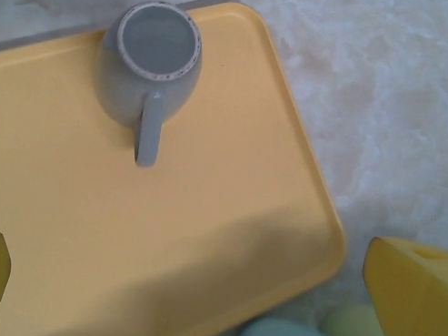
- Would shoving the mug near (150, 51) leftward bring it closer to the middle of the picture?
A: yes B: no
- B
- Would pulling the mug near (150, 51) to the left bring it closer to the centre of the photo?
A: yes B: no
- B
